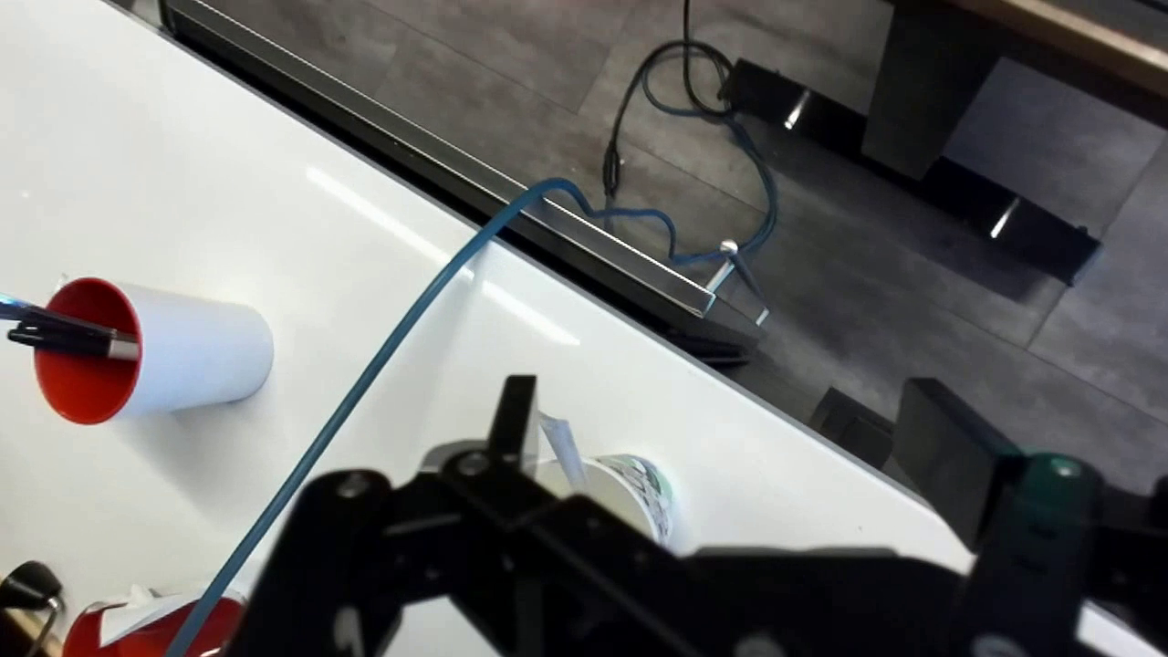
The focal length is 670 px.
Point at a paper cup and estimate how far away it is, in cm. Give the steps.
Position in the image: (204, 338)
Edge pixels: (143, 413), (165, 292)
Span in pixels = sqrt((165 - 143)^2 + (413 - 292)^2) = 123 px
True span ≈ 7.8 cm
Depth = focal length * true span / span in pixels = 670 * 7.8 / 123 = 42.5 cm
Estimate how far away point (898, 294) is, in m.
1.18
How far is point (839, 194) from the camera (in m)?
1.21
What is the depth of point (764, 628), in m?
0.07
